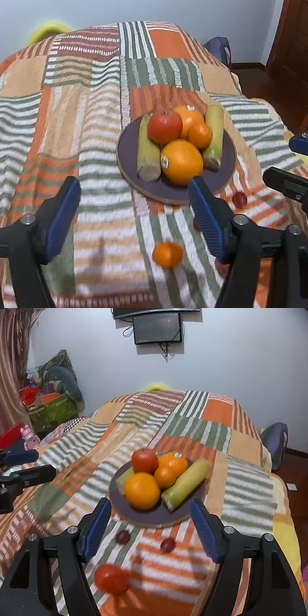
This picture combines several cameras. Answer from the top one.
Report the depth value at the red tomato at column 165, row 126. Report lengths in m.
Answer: approx. 0.270 meters
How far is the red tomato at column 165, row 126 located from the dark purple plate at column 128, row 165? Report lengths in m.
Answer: approx. 0.082 meters
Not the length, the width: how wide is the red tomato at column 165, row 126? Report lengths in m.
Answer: approx. 0.051 meters
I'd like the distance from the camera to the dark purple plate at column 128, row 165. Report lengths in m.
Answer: approx. 0.299 meters
